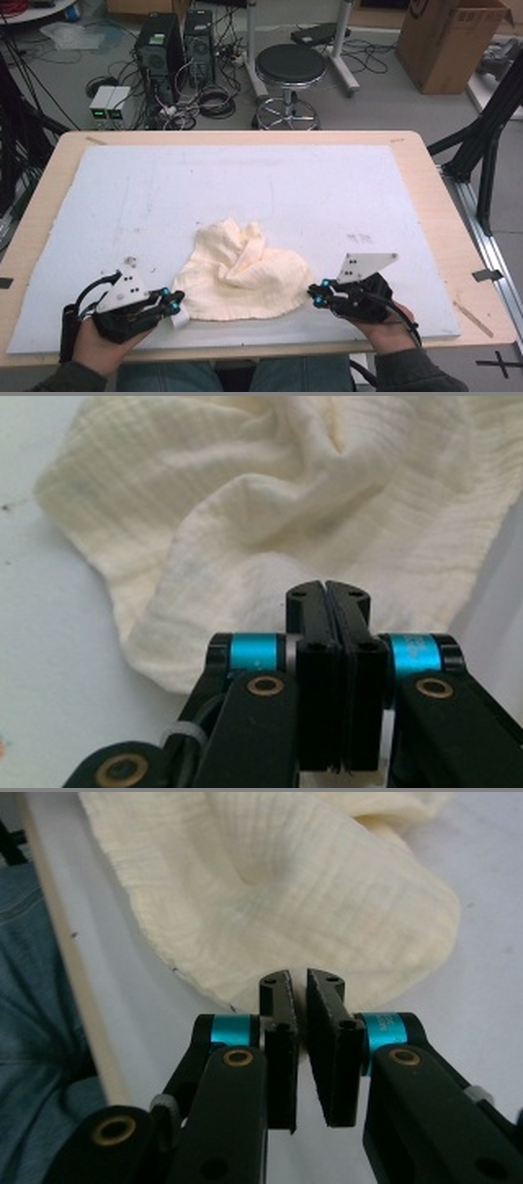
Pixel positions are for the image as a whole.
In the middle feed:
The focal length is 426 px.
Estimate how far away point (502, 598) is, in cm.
19.1
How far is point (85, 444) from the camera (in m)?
0.20
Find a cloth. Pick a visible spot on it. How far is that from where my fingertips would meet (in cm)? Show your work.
Where the fingertips would meet: at (321, 622), depth: about 11.2 cm
Cloth: at (308, 489), depth: about 17.8 cm
Forward = object depth - fingertip depth = 17.8 - 11.2 = 6.6 cm
Right of the fingertips: about 0.1 cm
Down from the fingertips: about -5.2 cm
Total distance = sqrt(forward^2 + right^2 + down^2) = sqrt(6.6^2 + 0.1^2 + (-5.2)^2) = 8.4 cm
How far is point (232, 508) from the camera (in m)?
0.17
